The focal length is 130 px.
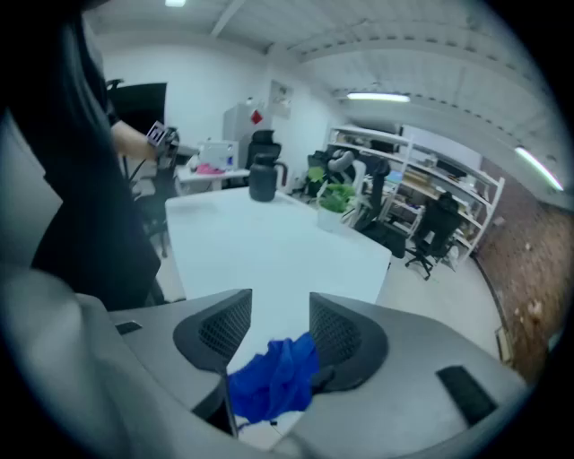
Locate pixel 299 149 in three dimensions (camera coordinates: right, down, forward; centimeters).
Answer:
(29.4, -165.8, 268.6)

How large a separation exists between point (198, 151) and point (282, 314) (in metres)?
0.537

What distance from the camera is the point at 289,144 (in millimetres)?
2456

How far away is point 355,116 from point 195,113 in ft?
13.307

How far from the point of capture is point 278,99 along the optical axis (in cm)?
176.3

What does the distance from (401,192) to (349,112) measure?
2.680m

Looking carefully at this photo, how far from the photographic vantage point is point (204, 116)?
1.387 m

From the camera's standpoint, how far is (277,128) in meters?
2.104

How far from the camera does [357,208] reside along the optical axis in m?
1.454

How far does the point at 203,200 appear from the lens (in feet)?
1.832

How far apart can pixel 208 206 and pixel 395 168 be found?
360.5 cm

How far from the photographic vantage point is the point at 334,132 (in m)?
2.927

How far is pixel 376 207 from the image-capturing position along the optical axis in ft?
3.987

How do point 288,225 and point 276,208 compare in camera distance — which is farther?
point 276,208

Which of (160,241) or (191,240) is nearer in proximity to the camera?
(191,240)

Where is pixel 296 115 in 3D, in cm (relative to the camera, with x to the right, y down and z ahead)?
(21.4, -216.7, 220.7)

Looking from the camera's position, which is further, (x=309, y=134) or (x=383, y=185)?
(x=309, y=134)
